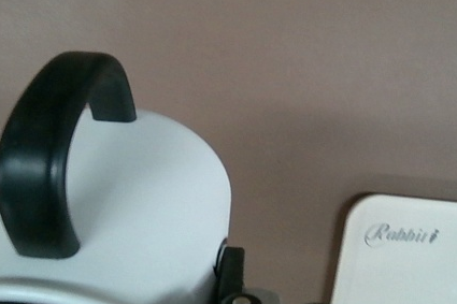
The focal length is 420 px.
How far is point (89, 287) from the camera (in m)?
0.101
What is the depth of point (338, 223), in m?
0.450
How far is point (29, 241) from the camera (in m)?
0.098
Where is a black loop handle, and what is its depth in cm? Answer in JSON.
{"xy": [77, 78], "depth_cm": 10.7}
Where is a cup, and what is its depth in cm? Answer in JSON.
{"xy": [105, 221], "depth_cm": 11.7}
